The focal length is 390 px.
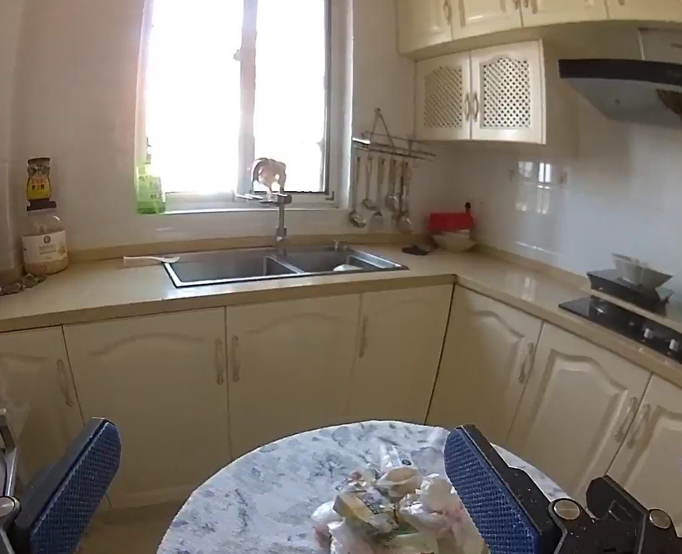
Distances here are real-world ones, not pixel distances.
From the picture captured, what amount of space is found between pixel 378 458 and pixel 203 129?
1.409 metres

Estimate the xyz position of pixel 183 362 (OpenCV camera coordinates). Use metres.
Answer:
(-0.414, 0.224, 0.969)

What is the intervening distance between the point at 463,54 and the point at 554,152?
23.92 inches

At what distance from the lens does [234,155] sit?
1.558 m

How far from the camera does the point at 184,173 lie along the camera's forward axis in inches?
57.87

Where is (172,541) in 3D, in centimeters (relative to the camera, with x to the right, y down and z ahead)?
(-18.3, 30.0, 34.5)

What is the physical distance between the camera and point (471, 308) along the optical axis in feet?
4.549

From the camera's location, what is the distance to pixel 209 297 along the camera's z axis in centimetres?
96.3

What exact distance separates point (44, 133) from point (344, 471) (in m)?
1.358

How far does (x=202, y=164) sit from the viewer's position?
4.919ft

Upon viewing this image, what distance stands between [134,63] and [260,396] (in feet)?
4.081

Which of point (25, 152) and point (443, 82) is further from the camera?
point (443, 82)

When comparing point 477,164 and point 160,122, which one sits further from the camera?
point 477,164

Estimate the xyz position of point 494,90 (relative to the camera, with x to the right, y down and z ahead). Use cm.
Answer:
(68.0, -80.4, 148.1)

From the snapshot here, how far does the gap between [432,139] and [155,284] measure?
1447mm

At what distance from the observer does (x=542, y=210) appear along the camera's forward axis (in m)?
1.678

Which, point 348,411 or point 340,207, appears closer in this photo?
point 348,411

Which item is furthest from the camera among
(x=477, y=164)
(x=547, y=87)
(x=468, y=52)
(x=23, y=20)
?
(x=477, y=164)

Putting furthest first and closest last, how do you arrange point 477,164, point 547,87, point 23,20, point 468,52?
point 477,164, point 468,52, point 547,87, point 23,20

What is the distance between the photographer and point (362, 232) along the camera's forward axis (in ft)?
6.091

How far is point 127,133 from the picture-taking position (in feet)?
3.931

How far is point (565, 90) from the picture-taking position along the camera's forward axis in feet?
4.413

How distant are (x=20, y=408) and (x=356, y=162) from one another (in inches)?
63.34
